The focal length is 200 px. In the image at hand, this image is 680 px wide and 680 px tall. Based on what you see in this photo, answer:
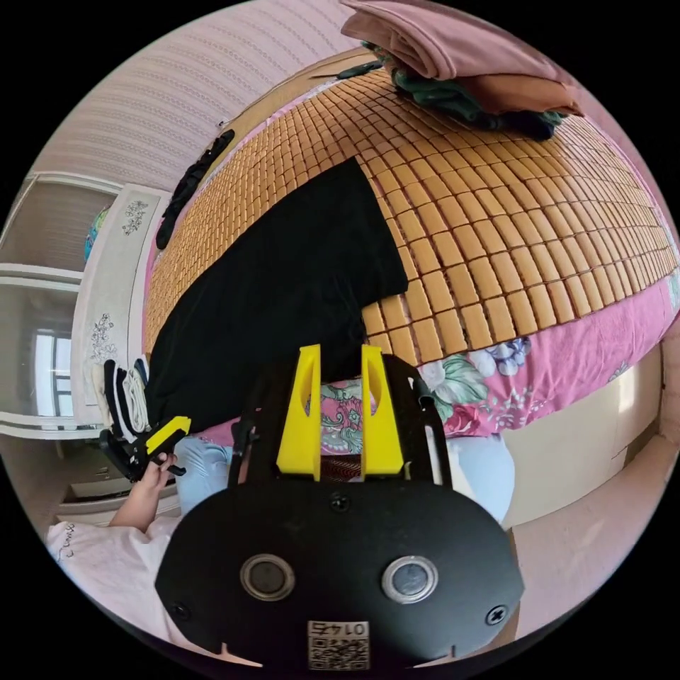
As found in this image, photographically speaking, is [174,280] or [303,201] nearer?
[303,201]

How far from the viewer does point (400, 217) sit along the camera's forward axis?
0.17m

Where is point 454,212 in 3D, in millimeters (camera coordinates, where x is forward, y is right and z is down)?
(148, 113, -130)

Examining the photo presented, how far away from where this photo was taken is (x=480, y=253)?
0.14 m

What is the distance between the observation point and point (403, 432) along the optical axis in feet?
0.22

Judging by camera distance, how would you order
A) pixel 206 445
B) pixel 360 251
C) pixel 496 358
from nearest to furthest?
pixel 496 358, pixel 360 251, pixel 206 445

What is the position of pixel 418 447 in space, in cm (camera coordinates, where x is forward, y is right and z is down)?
(6.2, 2.9, 3.6)

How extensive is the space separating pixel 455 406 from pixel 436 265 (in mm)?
127

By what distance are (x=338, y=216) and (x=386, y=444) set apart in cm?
23.3

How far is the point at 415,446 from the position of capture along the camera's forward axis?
0.204 feet

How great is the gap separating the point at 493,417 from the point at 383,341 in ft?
0.42

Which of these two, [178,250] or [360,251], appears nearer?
[360,251]

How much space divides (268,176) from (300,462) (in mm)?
471

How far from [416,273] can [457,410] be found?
0.425ft

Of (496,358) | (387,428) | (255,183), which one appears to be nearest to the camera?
(387,428)

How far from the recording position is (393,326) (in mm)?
178

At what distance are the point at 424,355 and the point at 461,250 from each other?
4.02 inches

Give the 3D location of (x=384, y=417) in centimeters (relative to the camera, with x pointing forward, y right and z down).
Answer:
(7.3, 1.8, 2.8)

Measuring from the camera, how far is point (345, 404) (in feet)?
0.67

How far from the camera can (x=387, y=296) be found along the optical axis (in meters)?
0.18

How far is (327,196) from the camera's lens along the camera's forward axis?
8.37 inches

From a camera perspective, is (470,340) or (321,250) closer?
(470,340)

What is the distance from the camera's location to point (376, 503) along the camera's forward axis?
0.04 meters
